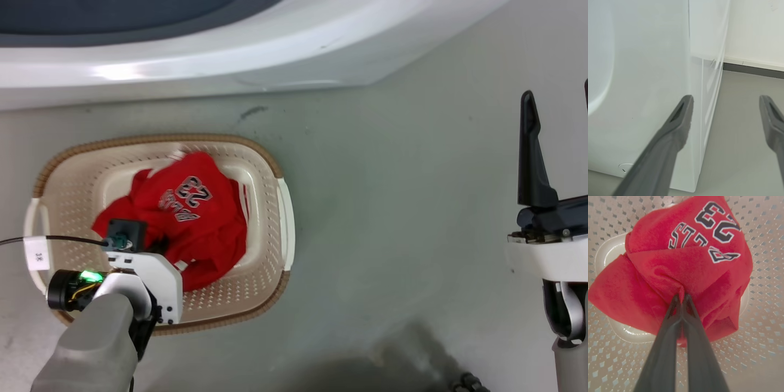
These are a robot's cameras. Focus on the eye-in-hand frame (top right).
[request] whats closer to the camera the spot at pixel 609,95 or the spot at pixel 672,46
[reply] The spot at pixel 672,46
[request] Depth estimate for the spot at pixel 707,152, please.
[reply] About 536 millimetres
[request] Of the spot at pixel 625,153 and the spot at pixel 684,74, which has the smaller depth?
[reply] The spot at pixel 684,74
[request] Report the depth value at the spot at pixel 684,67.
[reply] About 169 millimetres
[request] What's the z-distance of the spot at pixel 677,182 from the camera?
[reply] About 407 millimetres
